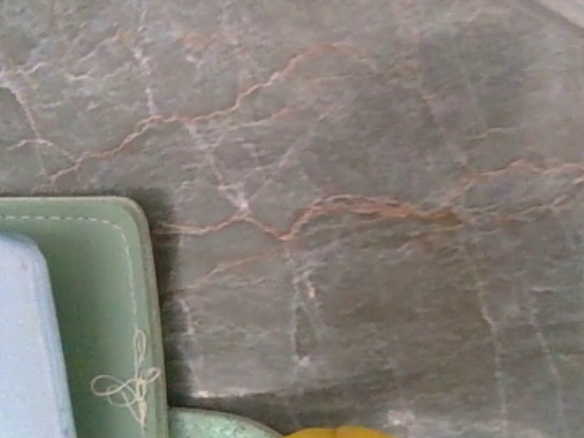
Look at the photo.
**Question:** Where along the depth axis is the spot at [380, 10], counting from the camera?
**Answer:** Depth: 10.2 centimetres.

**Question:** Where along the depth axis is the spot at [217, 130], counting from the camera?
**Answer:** Depth: 11.1 centimetres.

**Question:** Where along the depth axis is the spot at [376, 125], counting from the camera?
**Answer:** Depth: 10.5 centimetres.

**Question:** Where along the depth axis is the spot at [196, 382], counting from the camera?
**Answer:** Depth: 12.2 centimetres.

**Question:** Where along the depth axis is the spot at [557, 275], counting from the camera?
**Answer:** Depth: 10.3 centimetres.

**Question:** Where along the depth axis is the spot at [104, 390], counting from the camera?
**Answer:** Depth: 12.2 centimetres.

